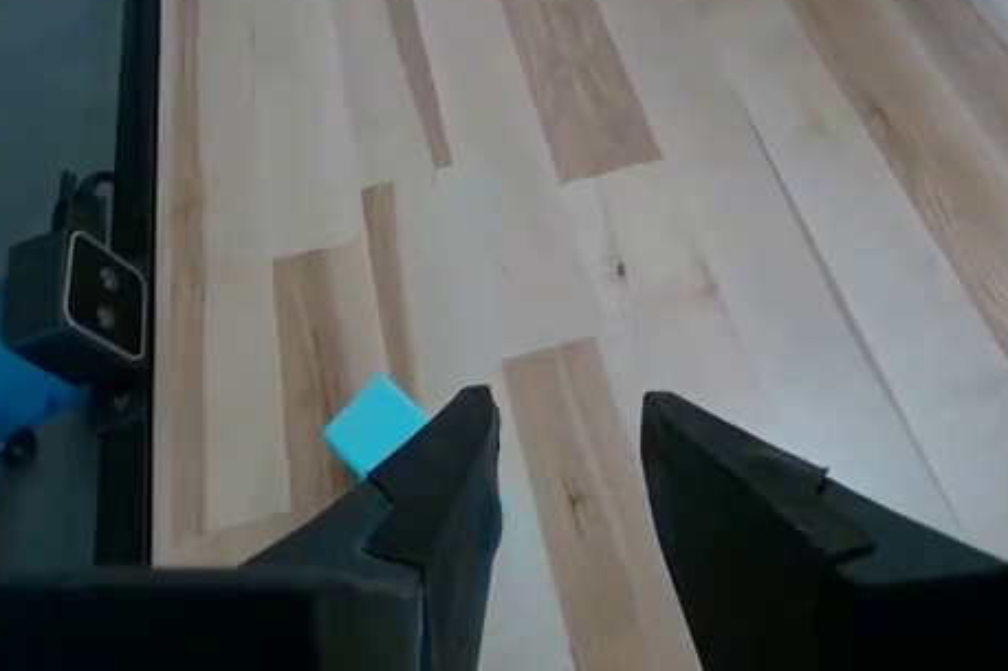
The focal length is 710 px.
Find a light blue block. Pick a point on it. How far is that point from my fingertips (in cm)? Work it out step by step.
Where the fingertips would meet: pixel (580, 418), depth ≈ 10.9 cm
Light blue block: pixel (381, 416), depth ≈ 24.1 cm
Forward = object depth - fingertip depth = 24.1 - 10.9 = 13.2 cm
Right of the fingertips ≈ -5.4 cm
Down from the fingertips ≈ 2.2 cm
Total distance = sqrt(forward^2 + right^2 + down^2) = sqrt(13.2^2 + (-5.4)^2 + 2.2^2) = 14.4 cm
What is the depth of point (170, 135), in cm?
36.7
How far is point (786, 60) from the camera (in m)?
0.334
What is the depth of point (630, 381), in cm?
27.0
